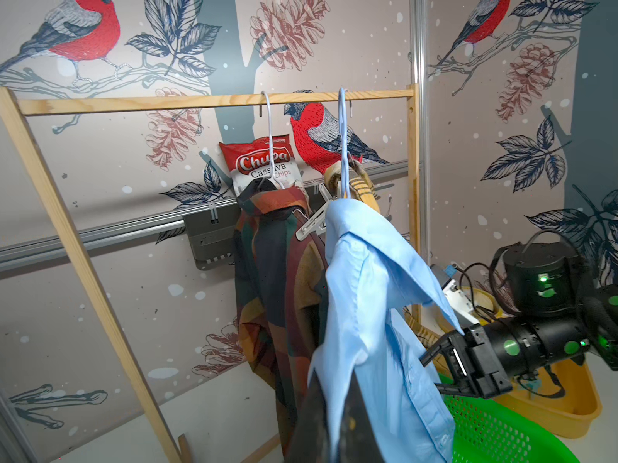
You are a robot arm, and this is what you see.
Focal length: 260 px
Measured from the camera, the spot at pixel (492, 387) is twenty-five centimetres away.
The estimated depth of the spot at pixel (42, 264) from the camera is fifty-five centimetres.
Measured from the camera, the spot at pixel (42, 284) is fifty-six centimetres away.
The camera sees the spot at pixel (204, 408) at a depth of sixty-three centimetres.
